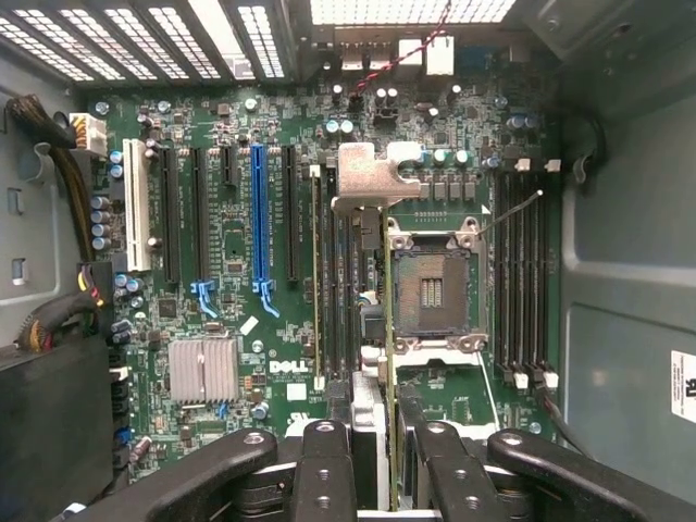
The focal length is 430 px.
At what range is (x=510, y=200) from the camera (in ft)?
0.966

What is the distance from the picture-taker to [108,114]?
0.287 m

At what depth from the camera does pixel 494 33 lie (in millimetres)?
262

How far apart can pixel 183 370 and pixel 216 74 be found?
19.5 centimetres

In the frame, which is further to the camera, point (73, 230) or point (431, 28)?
point (73, 230)

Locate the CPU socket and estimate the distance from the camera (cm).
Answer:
[433,286], 29.5 cm

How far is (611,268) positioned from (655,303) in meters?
0.039

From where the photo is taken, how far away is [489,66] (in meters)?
0.289

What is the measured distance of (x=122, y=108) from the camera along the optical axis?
0.287m

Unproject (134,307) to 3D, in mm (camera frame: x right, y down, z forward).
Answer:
(-146, 28, 292)

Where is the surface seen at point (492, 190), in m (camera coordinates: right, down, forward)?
(0.100, -0.052, 0.295)

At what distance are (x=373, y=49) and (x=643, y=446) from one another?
276 millimetres

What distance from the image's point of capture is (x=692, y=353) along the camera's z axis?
0.628ft

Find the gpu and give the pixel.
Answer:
[387, 325]

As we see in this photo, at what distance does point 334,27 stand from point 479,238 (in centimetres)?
16.3

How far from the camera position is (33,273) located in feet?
0.803

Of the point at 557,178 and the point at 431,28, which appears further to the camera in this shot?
the point at 557,178

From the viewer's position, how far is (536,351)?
0.299m

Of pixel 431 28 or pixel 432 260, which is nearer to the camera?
pixel 431 28
